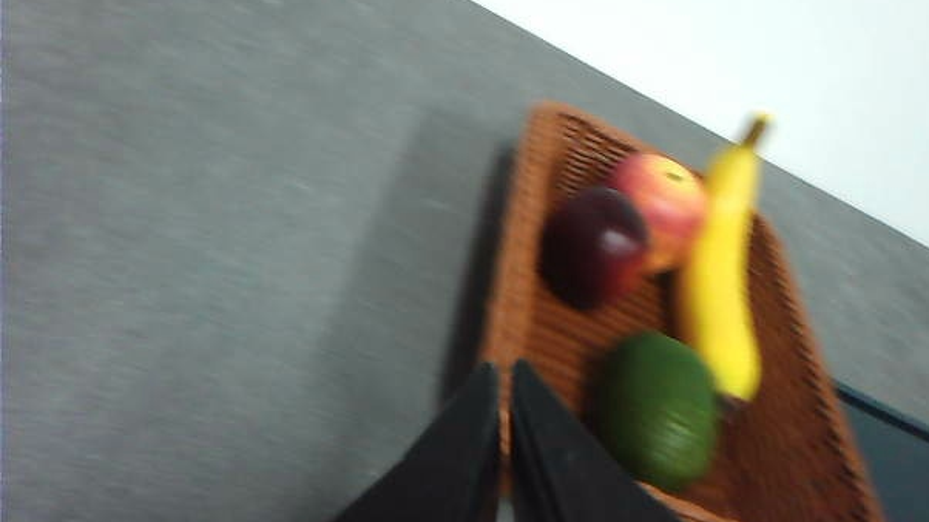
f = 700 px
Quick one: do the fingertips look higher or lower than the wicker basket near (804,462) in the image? higher
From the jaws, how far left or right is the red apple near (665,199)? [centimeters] right by 9.3
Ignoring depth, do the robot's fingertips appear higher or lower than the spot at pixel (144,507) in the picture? higher
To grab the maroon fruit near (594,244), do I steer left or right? right
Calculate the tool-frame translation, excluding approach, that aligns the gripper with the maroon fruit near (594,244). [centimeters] right by 4.6; down by 7.4
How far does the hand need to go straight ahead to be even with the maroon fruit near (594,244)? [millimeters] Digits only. 236
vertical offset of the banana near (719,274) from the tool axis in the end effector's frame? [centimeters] down by 11.0
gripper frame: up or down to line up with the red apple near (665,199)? down
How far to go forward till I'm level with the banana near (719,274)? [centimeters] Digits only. 27.6
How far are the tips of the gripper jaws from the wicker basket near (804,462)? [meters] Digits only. 0.276
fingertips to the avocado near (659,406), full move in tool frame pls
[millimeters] right by 65; down by 112; forward by 149
